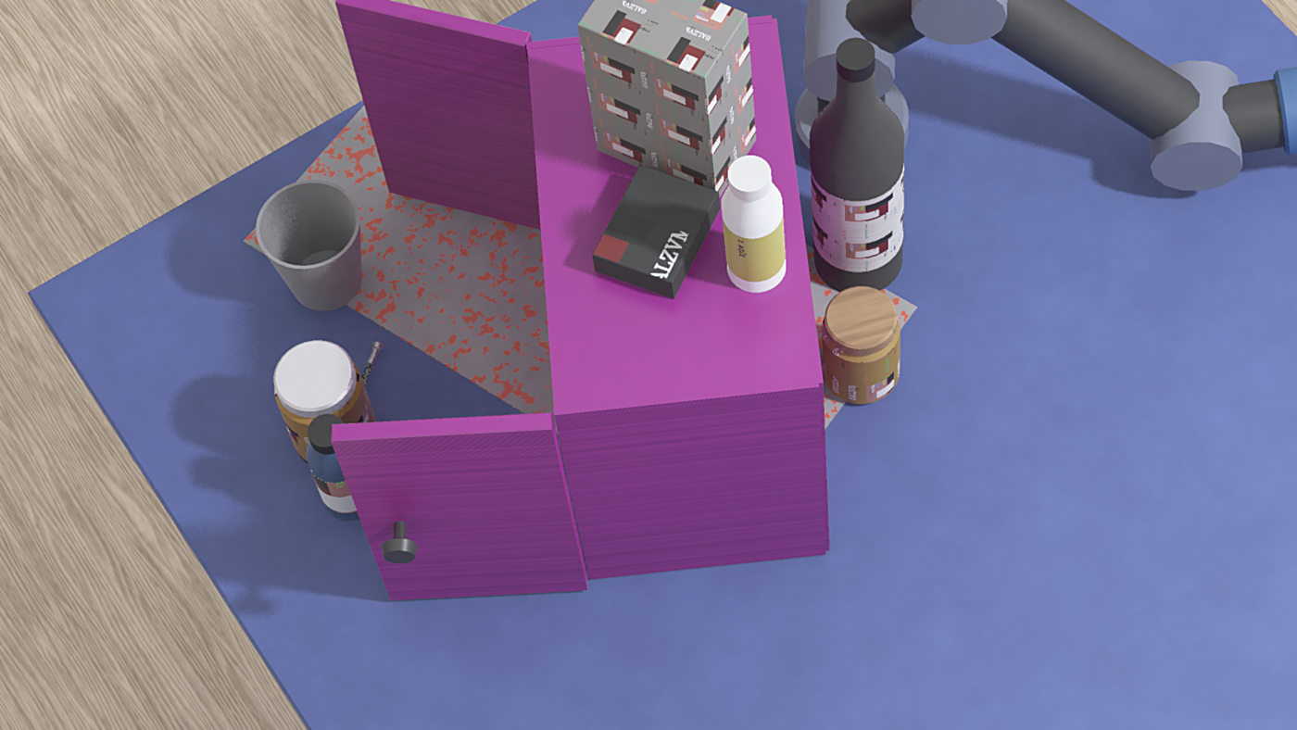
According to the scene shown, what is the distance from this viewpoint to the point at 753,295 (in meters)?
2.06

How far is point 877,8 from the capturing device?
2.28 m

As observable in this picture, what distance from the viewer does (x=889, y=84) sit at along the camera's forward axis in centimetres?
231.9

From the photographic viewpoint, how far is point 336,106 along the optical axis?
3.62m

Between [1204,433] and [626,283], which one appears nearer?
[626,283]

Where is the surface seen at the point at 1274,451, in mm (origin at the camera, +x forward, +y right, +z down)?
(2284, 511, 71)

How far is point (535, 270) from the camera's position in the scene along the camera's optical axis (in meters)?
2.42

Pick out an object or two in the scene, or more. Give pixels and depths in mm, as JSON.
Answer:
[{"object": "cup", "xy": [313, 242], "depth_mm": 2426}, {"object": "box", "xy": [656, 232], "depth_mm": 2063}]

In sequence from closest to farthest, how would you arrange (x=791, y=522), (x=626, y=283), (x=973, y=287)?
(x=626, y=283) < (x=791, y=522) < (x=973, y=287)

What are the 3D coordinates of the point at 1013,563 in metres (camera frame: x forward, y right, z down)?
(2.252, 0.294, 0.160)

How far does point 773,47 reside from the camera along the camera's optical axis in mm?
2166

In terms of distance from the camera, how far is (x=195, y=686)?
127.44 inches

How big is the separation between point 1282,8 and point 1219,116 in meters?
1.33

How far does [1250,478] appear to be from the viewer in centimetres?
227.4

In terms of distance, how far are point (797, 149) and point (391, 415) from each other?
1.410 ft

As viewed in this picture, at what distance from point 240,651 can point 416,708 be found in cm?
106.7

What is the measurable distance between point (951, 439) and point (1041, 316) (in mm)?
140

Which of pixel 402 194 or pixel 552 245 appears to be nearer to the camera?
pixel 552 245
